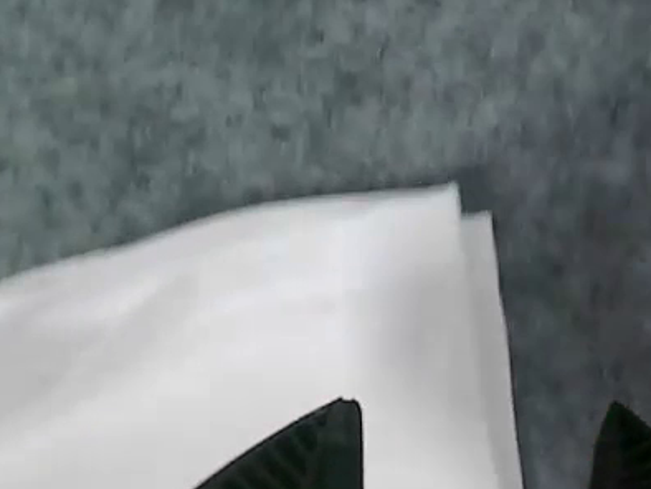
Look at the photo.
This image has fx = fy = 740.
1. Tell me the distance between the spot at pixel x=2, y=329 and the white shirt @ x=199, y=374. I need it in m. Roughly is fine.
0.04
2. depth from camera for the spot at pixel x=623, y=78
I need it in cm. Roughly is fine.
15
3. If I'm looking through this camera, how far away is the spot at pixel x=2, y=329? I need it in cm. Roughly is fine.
16
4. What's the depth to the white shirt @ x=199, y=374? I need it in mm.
158
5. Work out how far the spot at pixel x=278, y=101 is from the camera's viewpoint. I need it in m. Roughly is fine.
0.16
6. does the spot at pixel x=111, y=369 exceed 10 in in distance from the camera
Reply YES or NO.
NO
